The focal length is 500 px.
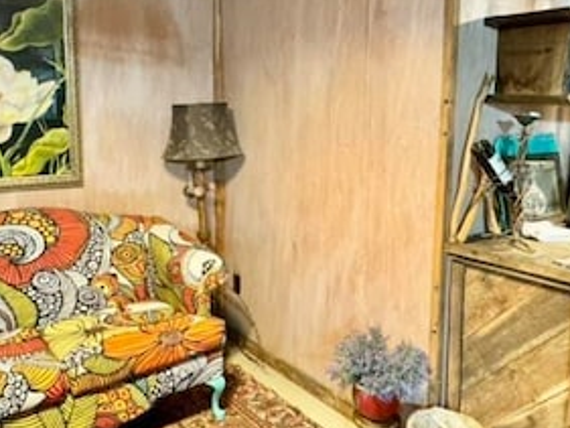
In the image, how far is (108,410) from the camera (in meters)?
2.15

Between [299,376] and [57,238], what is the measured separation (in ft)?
4.64

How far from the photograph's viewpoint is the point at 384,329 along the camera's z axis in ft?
7.37

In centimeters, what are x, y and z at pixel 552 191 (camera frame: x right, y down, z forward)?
(130, -11, 232)

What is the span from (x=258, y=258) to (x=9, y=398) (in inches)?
55.7

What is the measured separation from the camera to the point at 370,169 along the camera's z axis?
7.22 ft

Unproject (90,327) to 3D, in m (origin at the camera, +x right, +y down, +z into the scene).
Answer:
(-0.83, 0.48, 2.33)

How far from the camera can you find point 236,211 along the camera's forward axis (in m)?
3.16

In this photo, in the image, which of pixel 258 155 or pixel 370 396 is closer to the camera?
pixel 370 396

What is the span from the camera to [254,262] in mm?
3040

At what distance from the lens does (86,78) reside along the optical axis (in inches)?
108

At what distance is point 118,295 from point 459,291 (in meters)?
1.65

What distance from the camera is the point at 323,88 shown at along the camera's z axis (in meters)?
2.37

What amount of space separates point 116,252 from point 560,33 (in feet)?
7.42

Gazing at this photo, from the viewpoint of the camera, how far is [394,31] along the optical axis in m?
1.99

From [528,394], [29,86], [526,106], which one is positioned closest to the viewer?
[528,394]

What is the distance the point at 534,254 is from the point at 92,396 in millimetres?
1795

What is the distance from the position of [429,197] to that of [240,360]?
5.50 feet

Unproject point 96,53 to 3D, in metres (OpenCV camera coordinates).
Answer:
(-1.01, -0.88, 2.76)

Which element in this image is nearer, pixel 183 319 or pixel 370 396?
pixel 370 396

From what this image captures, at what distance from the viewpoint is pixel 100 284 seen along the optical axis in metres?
2.60

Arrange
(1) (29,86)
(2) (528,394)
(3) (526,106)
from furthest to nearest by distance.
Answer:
1. (1) (29,86)
2. (3) (526,106)
3. (2) (528,394)
